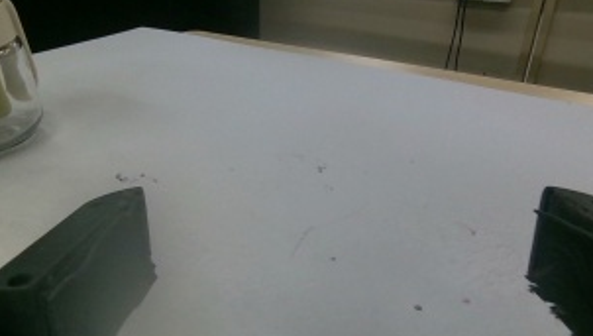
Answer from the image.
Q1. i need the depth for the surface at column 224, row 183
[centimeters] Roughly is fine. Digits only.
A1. 27

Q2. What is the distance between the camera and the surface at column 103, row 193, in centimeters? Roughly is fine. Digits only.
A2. 26

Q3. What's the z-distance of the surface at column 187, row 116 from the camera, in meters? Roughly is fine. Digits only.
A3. 0.36

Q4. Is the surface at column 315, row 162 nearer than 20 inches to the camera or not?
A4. Yes.

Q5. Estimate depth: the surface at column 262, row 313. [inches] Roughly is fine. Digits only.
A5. 7

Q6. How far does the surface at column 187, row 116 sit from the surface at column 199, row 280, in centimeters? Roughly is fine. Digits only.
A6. 20

